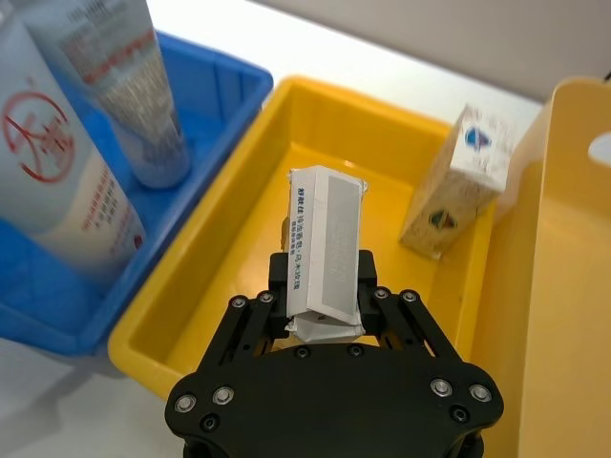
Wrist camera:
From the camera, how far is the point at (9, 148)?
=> 137mm
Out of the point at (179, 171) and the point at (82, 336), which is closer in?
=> the point at (82, 336)
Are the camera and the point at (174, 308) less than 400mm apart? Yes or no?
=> yes
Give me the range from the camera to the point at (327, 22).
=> 439mm
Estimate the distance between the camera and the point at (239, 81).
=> 296mm
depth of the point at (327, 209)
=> 155mm
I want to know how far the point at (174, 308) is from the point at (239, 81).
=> 182mm
